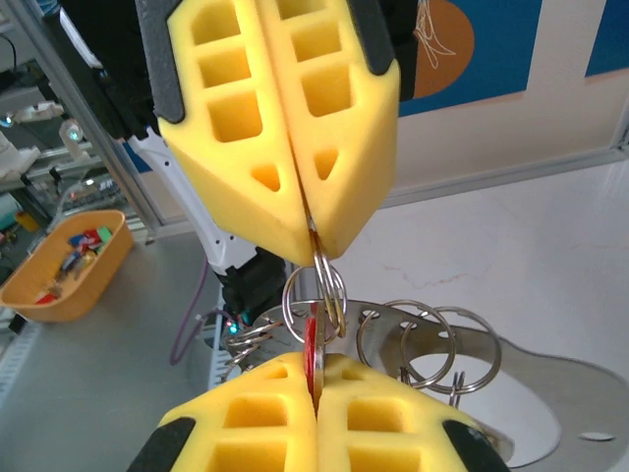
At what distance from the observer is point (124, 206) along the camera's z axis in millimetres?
926

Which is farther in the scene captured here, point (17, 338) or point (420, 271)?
point (17, 338)

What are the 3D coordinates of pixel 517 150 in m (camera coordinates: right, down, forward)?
(0.434, -0.180, 0.814)

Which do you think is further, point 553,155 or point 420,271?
point 553,155

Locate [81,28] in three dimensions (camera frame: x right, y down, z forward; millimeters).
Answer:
(-64, -57, 105)

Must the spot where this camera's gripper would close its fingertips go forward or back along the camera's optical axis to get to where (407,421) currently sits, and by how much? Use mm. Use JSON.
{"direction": "back", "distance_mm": 28}

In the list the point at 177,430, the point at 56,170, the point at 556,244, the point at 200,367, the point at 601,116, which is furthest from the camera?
the point at 56,170

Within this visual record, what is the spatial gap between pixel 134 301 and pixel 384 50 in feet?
2.362

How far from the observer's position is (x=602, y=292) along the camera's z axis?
534 millimetres

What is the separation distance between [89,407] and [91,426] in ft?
0.101

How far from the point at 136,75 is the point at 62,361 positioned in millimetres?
667

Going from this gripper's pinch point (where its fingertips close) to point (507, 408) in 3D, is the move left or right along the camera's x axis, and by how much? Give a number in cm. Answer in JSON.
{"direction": "right", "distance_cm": 22.9}

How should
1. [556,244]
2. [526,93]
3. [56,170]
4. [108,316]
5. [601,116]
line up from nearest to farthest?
[556,244] → [108,316] → [526,93] → [601,116] → [56,170]

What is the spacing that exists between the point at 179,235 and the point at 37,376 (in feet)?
1.112

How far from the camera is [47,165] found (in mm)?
1143

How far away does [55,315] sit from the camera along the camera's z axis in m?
0.666

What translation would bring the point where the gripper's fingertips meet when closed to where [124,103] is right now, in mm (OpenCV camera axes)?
(-198, -172, 306)

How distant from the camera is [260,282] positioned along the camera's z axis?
0.501 metres

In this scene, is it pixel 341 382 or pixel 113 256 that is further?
pixel 113 256

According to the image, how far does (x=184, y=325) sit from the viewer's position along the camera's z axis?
2.066 ft

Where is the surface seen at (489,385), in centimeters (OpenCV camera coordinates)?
(21.9, 18.6, 47.4)

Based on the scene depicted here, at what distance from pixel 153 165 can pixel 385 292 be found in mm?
380

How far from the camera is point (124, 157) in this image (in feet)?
2.421

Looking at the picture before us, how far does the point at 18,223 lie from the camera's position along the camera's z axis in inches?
100.39

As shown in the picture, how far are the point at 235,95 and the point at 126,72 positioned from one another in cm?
6.6

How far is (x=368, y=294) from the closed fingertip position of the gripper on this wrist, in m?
0.527

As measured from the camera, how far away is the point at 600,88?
0.734 metres
